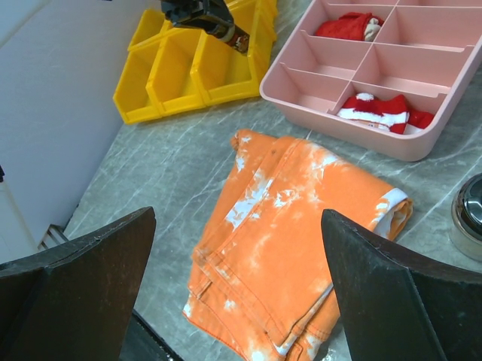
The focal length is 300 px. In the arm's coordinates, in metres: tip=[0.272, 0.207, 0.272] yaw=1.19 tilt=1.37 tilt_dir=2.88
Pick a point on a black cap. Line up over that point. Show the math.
Black cap: pixel (469, 198)
Spot straight below the gripper: (357, 279)
Gap right in the picture: about 0.117 m
Gap up in the picture: about 0.041 m
Picture right, in the arm's axes = (cos(yaw), sin(yaw)) = (cos(1.19), sin(1.19)) = (0.372, 0.928)
Picture up, in the arm's axes = (-sin(yaw), cos(yaw)) = (-0.928, 0.372)
Move = gap right * picture right + gap up * picture up = 0.117 * (0.372, 0.928) + 0.041 * (-0.928, 0.372) = (0.005, 0.124) m
Target = tip + move = (0.272, 0.207) + (0.005, 0.124) = (0.277, 0.331) m
Length of the move = sqrt(0.005^2 + 0.124^2) = 0.124 m
Lined up before the move (within 0.02 m)? 0.124 >= 0.02, so no
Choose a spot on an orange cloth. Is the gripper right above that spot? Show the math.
Orange cloth: pixel (261, 295)
Spot straight below the gripper: (357, 279)
Gap right in the picture: about -0.110 m
Gap up in the picture: about -0.015 m
Picture right, in the arm's axes = (cos(yaw), sin(yaw)) = (cos(1.19), sin(1.19)) = (0.372, 0.928)
Picture up, in the arm's axes = (-sin(yaw), cos(yaw)) = (-0.928, 0.372)
Move = gap right * picture right + gap up * picture up = -0.110 * (0.372, 0.928) + (-0.015) * (-0.928, 0.372) = (-0.027, -0.108) m
Target = tip + move = (0.272, 0.207) + (-0.027, -0.108) = (0.245, 0.099) m
Length of the move = sqrt((-0.027)^2 + (-0.108)^2) = 0.111 m
Lined up (within 0.02 m)? 0.111 >= 0.02, so no
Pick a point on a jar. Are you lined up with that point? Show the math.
Jar: pixel (465, 235)
Spot straight below the gripper: (357, 279)
Gap right in the picture: about 0.110 m
Gap up in the picture: about 0.019 m
Picture right, in the arm's axes = (cos(yaw), sin(yaw)) = (cos(1.19), sin(1.19)) = (0.372, 0.928)
Picture up, in the arm's axes = (-sin(yaw), cos(yaw)) = (-0.928, 0.372)
Move = gap right * picture right + gap up * picture up = 0.110 * (0.372, 0.928) + 0.019 * (-0.928, 0.372) = (0.023, 0.109) m
Target = tip + move = (0.272, 0.207) + (0.023, 0.109) = (0.295, 0.316) m
Length of the move = sqrt(0.023^2 + 0.109^2) = 0.111 m
Lined up (within 0.02 m)? 0.111 >= 0.02, so no
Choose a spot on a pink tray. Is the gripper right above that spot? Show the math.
Pink tray: pixel (424, 54)
Spot straight below the gripper: (357, 279)
Gap right in the picture: about 0.128 m
Gap up in the picture: about 0.239 m
Picture right, in the arm's axes = (cos(yaw), sin(yaw)) = (cos(1.19), sin(1.19)) = (0.372, 0.928)
Picture up, in the arm's axes = (-sin(yaw), cos(yaw)) = (-0.928, 0.372)
Move = gap right * picture right + gap up * picture up = 0.128 * (0.372, 0.928) + 0.239 * (-0.928, 0.372) = (-0.174, 0.208) m
Target = tip + move = (0.272, 0.207) + (-0.174, 0.208) = (0.098, 0.415) m
Length of the move = sqrt((-0.174)^2 + 0.208^2) = 0.271 m
Lined up (within 0.02 m)? 0.271 >= 0.02, so no
